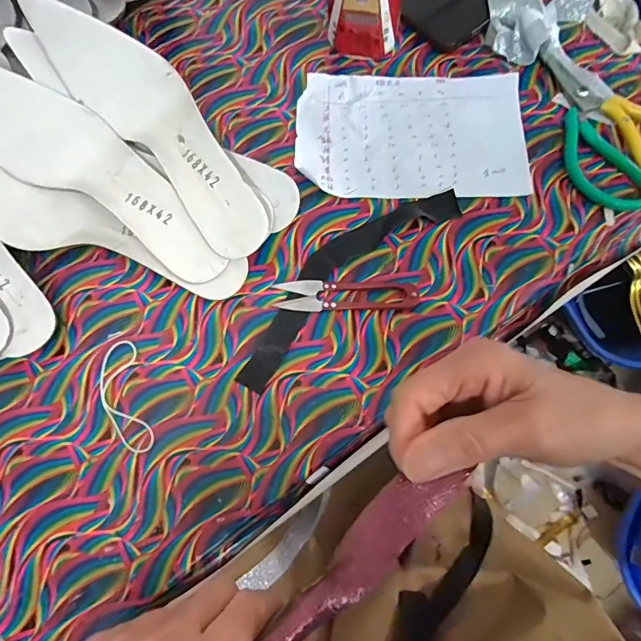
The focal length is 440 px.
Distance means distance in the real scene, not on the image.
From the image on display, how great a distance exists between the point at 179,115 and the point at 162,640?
367mm

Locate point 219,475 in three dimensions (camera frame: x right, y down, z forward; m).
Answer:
(-0.074, 0.114, 0.322)

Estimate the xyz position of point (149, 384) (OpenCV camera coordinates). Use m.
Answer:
(-0.134, 0.051, 0.345)

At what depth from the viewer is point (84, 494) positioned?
32.5 centimetres

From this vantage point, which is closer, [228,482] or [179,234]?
[228,482]

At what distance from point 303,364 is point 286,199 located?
0.467ft

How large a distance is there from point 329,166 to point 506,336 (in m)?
0.23

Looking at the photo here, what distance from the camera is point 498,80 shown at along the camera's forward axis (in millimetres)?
420

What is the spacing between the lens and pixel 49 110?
1.217ft

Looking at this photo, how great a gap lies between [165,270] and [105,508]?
0.18m

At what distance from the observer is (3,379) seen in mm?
354

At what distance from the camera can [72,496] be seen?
12.80 inches

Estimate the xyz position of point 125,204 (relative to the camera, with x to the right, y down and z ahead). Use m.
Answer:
(-0.161, -0.096, 0.361)

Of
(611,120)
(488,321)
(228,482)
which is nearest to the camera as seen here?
(228,482)

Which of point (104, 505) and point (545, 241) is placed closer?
point (104, 505)

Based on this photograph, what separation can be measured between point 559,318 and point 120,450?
97.0cm

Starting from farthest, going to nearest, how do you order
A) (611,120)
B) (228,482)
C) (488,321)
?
1. (611,120)
2. (488,321)
3. (228,482)

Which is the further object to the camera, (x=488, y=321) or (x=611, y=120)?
(x=611, y=120)

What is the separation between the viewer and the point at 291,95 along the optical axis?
1.393 ft

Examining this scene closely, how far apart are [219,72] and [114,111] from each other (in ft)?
0.39

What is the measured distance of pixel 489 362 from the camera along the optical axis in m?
0.21

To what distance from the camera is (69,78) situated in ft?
1.22

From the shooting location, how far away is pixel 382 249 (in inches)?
14.68
